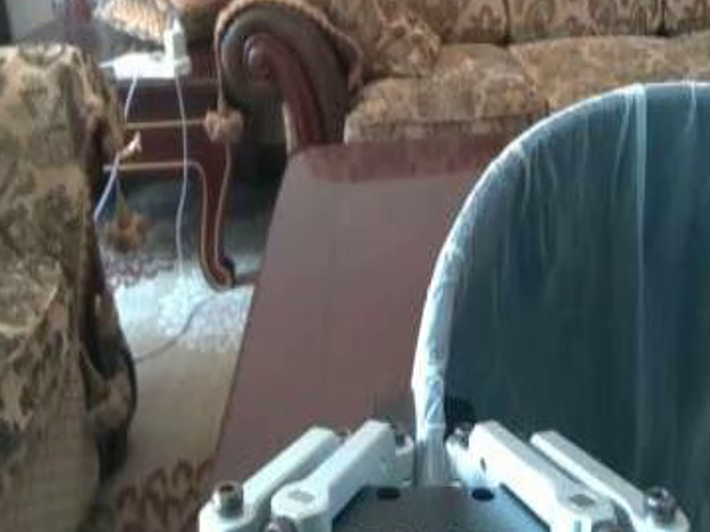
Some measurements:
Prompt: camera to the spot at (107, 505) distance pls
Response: 141.6 centimetres, roughly.

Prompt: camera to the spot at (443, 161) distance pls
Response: 121.1 centimetres, roughly.

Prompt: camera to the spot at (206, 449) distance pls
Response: 151.6 centimetres, roughly.

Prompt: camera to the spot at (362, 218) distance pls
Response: 104.9 centimetres, roughly.

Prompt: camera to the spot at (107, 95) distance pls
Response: 132.4 centimetres, roughly.

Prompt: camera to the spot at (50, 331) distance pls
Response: 107.8 centimetres, roughly.

